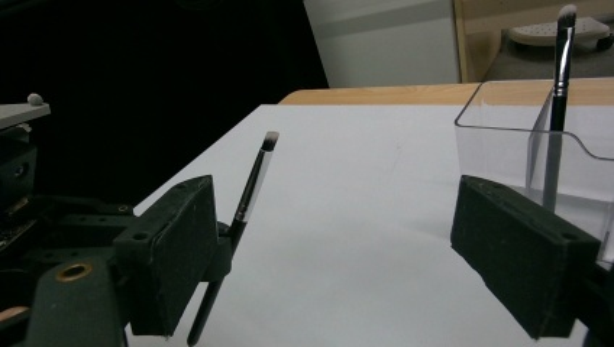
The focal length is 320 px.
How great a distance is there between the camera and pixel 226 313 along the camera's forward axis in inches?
10.96

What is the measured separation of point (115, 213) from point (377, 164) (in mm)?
270

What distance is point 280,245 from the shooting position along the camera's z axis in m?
0.320

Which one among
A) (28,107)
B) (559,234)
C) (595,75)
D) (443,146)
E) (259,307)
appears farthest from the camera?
(595,75)

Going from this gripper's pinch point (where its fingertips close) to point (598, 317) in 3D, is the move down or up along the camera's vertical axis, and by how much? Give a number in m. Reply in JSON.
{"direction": "down", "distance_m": 0.021}

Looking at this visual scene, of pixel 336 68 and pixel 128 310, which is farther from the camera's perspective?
pixel 336 68

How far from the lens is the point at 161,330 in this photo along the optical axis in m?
0.070

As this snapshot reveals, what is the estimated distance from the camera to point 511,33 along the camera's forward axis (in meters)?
1.597

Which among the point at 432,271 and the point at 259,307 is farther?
the point at 259,307

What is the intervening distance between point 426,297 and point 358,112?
31.6 cm

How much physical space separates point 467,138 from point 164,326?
0.199 meters

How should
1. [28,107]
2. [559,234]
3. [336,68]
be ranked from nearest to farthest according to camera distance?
1. [559,234]
2. [28,107]
3. [336,68]

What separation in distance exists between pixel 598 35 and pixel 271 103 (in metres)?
1.513

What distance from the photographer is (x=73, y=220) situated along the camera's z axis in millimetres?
166

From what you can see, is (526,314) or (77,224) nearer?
(526,314)

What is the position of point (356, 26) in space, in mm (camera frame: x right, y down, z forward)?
(249, -720, 1540)

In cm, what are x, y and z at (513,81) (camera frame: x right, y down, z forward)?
(14.4, -6.4, 21.8)

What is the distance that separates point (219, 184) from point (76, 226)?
0.301m

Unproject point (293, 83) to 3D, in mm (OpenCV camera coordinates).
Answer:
(-67, -467, 1630)

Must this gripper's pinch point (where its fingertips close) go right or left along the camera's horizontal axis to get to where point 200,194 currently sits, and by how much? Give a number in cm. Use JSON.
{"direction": "left", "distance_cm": 3.9}

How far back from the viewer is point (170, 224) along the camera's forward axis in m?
0.072

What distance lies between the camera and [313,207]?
0.347 metres

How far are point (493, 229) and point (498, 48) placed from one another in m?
2.042

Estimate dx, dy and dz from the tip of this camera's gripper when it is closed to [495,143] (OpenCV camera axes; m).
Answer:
(0.108, -0.025, 0.081)

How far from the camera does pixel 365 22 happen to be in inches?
59.06

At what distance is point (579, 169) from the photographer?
17.2cm

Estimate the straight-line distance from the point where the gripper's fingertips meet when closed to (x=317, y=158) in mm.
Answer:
312
